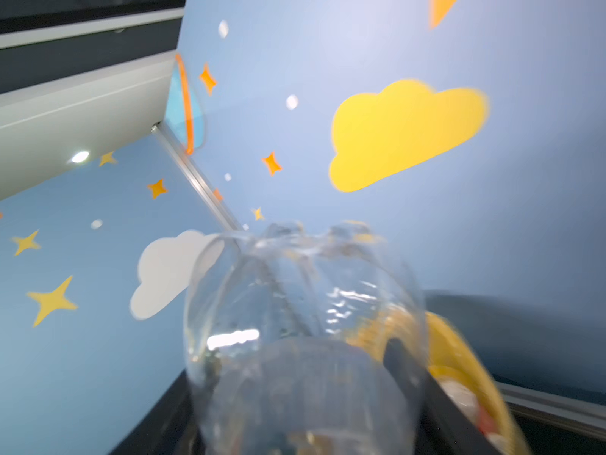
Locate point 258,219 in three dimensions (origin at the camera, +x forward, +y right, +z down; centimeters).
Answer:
(70.8, -12.6, -2.4)

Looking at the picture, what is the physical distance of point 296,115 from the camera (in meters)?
0.43

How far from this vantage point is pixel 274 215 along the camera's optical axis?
0.66 metres

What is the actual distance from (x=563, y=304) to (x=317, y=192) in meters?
0.39

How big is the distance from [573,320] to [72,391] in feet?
3.04

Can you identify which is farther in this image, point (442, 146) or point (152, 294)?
point (152, 294)

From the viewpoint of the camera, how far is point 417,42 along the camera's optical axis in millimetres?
280

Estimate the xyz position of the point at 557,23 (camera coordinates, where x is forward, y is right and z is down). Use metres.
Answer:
(0.218, 0.223, -0.167)

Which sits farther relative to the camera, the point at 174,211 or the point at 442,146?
the point at 174,211

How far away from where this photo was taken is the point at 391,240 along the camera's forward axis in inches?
18.75

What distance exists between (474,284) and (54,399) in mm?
858

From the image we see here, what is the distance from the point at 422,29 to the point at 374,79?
72 mm

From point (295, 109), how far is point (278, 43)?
0.10 metres

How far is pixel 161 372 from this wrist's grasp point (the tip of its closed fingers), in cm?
74.0

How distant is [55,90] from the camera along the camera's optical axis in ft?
1.45

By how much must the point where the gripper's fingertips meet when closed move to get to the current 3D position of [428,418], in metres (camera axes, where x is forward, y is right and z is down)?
(-0.028, 0.037, 0.002)

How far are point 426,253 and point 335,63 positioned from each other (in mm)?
322

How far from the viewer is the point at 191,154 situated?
29.18 inches

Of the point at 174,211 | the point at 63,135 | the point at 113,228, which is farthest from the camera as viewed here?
the point at 174,211

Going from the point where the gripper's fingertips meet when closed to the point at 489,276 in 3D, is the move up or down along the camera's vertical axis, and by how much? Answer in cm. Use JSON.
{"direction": "down", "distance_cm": 2.5}

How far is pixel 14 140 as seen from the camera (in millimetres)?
460

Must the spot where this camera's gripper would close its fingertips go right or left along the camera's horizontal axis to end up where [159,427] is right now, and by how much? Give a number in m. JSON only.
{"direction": "left", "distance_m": 0.030}

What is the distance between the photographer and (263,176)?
0.59m

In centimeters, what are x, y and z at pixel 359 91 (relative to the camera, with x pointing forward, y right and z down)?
(34.9, 7.9, -18.0)

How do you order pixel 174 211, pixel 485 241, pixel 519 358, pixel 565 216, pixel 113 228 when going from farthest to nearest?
pixel 174 211
pixel 113 228
pixel 519 358
pixel 485 241
pixel 565 216

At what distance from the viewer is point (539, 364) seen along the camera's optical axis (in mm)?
436

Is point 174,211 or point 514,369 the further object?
point 174,211
